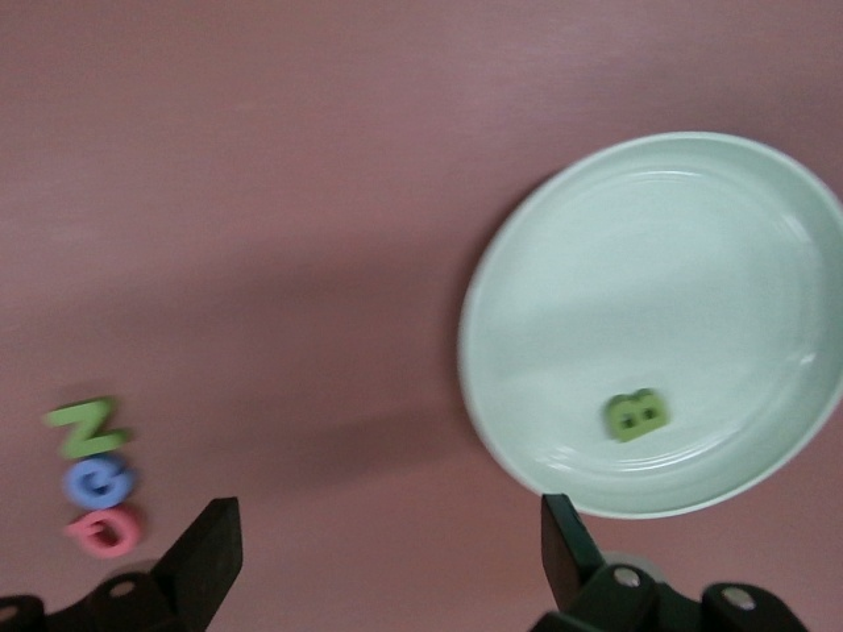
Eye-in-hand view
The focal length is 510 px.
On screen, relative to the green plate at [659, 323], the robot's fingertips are lower.
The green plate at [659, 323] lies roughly 18 cm from the fingertips.
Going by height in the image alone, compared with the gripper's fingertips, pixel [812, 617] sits lower.
